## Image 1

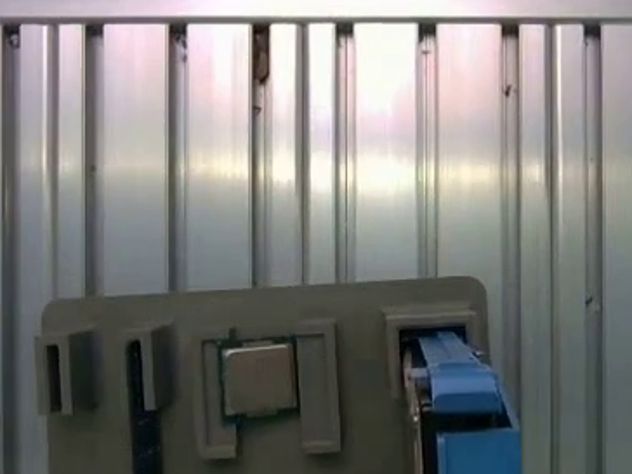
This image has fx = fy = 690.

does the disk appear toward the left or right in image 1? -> Right.
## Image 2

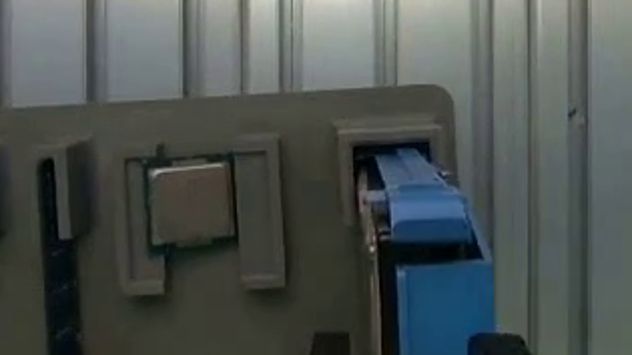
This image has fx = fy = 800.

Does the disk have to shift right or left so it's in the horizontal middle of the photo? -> Left.
